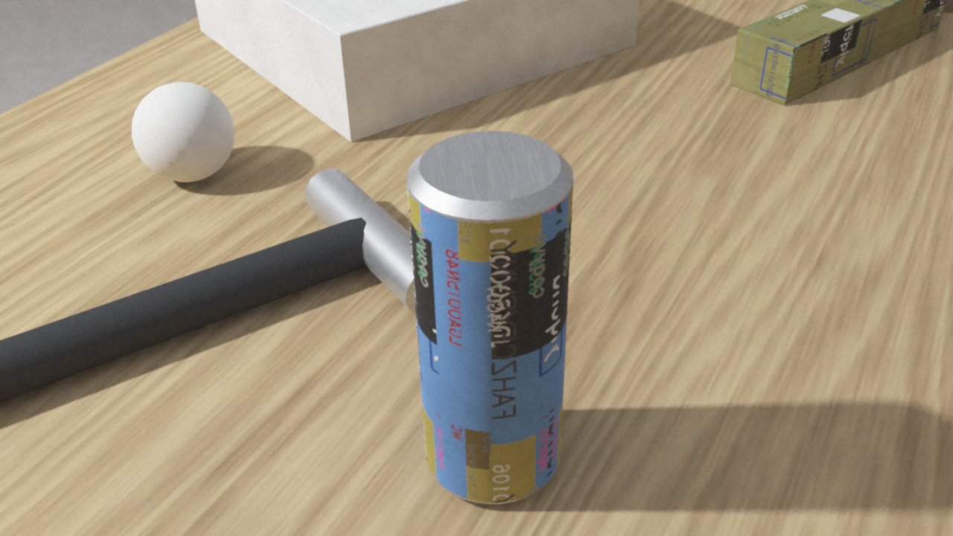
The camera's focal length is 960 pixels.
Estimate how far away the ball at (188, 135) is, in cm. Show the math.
Actual span ≈ 5.4 cm
Edge pixels: (142, 102), (224, 162)
Span in the image = √((224 - 142)² + (162 - 102)²) = 102 px
Distance from the camera = focal length · actual span / span in the image = 960 · 5.4 / 102 = 50.8 cm
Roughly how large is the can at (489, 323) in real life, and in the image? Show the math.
Actual span ≈ 13.8 cm
Edge pixels: (489, 131), (489, 503)
Span in the image = 503 - 131 = 372 px
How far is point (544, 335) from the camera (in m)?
0.32
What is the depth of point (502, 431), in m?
0.34
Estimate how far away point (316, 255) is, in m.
0.46
